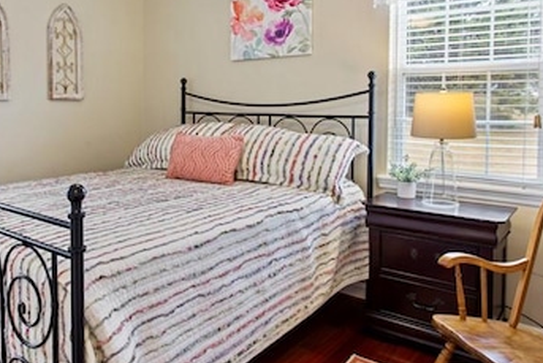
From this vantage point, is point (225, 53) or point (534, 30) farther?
point (225, 53)

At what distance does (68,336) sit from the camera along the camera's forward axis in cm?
150

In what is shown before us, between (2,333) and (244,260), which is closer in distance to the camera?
(2,333)

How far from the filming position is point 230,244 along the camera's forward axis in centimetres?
207

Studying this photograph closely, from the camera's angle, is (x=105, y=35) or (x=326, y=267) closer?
(x=326, y=267)

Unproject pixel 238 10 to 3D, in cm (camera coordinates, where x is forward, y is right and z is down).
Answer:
(361, -25, -127)

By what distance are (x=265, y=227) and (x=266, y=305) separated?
1.08 ft

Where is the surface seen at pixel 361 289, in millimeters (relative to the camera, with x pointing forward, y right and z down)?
(3387, 556, 669)

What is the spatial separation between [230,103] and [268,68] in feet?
1.37

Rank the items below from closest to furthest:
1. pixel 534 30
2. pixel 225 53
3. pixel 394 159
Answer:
pixel 534 30 < pixel 394 159 < pixel 225 53

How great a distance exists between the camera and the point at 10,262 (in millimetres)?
1669

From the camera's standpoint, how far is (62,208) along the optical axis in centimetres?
221

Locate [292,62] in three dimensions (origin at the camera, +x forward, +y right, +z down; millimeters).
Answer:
(3459, 137, -831)

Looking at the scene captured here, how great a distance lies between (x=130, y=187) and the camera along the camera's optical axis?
2829mm

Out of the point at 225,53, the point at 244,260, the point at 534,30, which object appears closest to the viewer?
the point at 244,260

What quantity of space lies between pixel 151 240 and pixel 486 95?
2001 mm

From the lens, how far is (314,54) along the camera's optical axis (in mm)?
3355

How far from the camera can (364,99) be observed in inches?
126

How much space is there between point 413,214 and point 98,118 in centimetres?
253

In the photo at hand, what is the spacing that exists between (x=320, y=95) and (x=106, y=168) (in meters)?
1.85

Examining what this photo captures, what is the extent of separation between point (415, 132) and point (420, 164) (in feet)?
1.78

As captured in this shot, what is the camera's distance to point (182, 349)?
5.95 ft

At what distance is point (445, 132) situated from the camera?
250cm
